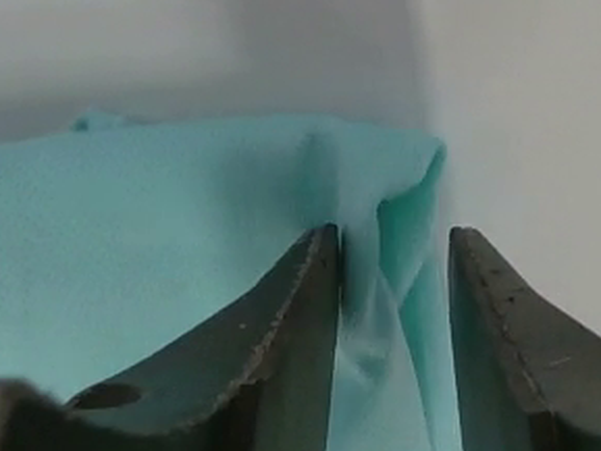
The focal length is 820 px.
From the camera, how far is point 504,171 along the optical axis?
0.16m

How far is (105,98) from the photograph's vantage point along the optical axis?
171 mm

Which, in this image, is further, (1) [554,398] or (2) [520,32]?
(2) [520,32]

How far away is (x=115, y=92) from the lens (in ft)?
0.56

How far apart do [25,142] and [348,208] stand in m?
0.07

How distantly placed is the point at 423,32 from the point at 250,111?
0.127ft

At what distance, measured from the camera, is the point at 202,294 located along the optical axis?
16.9cm

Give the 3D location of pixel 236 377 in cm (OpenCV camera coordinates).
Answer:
(-0.6, 1.5, 8.3)

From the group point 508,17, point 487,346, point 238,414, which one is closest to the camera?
point 238,414

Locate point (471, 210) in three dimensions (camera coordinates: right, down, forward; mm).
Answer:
(35, -3, 166)

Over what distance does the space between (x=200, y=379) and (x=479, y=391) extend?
3.3 centimetres

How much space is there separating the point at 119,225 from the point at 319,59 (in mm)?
51

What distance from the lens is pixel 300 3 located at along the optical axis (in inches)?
6.16

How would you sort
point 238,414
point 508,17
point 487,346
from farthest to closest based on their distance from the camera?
1. point 508,17
2. point 487,346
3. point 238,414

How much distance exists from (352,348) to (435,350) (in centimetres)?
2.0

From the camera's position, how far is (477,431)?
96 millimetres

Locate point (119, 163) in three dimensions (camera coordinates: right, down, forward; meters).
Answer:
(-0.035, -0.012, 0.163)

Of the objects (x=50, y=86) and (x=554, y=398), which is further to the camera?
(x=50, y=86)

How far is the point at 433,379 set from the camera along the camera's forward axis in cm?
17.0

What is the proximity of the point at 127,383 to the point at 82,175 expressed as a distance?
0.297 ft

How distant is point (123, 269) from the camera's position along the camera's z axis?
170 millimetres

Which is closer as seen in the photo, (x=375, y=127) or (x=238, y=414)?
(x=238, y=414)

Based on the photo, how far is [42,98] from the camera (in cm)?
17.4
